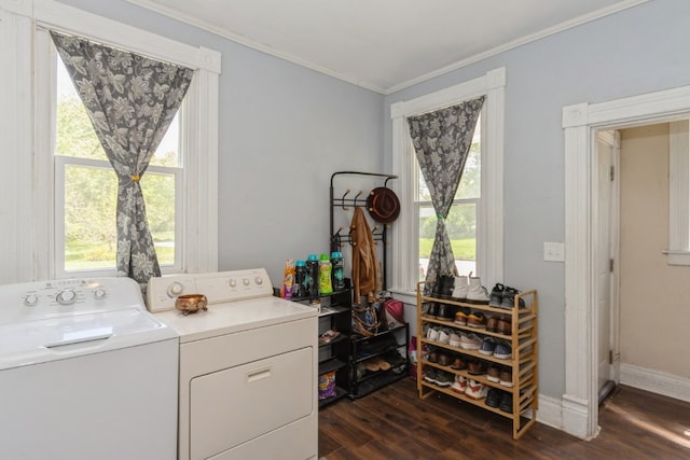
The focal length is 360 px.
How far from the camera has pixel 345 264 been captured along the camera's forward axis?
311cm

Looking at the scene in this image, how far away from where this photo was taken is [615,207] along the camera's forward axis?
2953 mm

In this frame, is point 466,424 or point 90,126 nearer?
point 90,126

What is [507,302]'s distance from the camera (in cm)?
226

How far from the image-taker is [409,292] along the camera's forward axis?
3.20 meters

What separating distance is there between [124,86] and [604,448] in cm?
338

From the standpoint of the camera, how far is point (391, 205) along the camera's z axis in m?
3.19

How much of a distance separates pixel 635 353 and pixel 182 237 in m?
3.54

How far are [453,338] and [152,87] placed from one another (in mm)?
2492

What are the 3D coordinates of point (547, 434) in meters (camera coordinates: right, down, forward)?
(1.24, 1.26, 2.22)

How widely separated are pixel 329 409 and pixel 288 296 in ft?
2.80

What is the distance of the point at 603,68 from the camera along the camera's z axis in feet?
7.08

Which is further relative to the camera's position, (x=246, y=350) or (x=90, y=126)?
(x=90, y=126)

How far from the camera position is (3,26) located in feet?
5.60

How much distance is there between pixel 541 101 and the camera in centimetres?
240

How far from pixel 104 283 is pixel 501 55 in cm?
286

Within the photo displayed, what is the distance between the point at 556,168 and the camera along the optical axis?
2326 millimetres

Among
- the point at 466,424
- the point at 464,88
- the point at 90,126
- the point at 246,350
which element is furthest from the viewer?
the point at 464,88

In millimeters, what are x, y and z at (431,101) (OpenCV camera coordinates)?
(721, -1066, 3014)

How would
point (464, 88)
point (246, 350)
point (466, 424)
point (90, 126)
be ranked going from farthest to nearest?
point (464, 88), point (466, 424), point (90, 126), point (246, 350)

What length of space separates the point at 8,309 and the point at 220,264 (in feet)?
3.45

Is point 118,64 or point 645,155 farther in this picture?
point 645,155

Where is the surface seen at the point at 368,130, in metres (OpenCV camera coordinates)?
(0.21, -0.90, 3.30)
